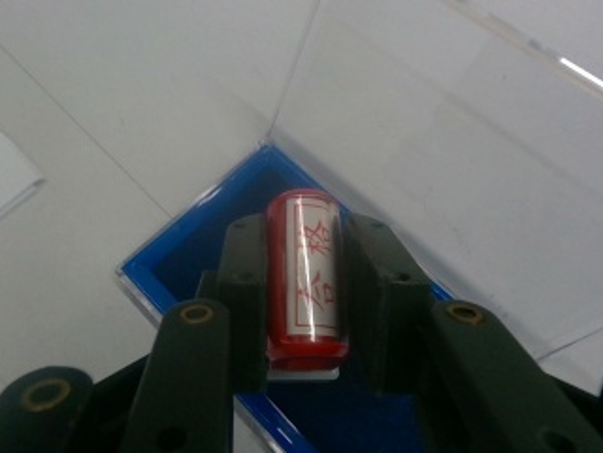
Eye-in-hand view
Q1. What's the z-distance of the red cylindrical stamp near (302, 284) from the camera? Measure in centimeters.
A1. about 8.9 centimeters

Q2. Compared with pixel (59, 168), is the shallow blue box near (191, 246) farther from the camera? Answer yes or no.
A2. no

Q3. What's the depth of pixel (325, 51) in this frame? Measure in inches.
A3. about 8.9 inches

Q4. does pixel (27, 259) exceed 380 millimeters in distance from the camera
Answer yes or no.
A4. no

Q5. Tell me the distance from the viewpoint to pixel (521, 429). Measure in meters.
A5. about 0.049 meters

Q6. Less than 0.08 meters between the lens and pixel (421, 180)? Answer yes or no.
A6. no

